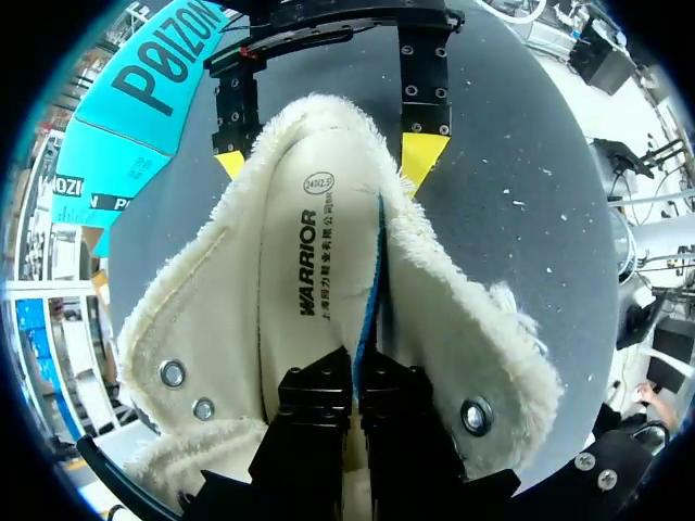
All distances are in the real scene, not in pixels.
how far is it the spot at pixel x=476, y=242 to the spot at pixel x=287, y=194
approx 10.4 centimeters

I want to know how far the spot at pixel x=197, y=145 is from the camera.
Approximately 15.6 centimeters.

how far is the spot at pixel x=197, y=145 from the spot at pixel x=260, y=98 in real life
I'd say 7.5 centimeters.

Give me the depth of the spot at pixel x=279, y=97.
Roughly 13.9 centimeters from the viewpoint.

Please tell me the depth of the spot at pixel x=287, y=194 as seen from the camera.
Depth: 10.8 centimeters.

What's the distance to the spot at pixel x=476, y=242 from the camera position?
Its depth is about 11.4 centimeters.

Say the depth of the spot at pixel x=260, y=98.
Roughly 14.3 centimeters from the viewpoint.

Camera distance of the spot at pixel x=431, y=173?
It's about 11.8 centimeters away.

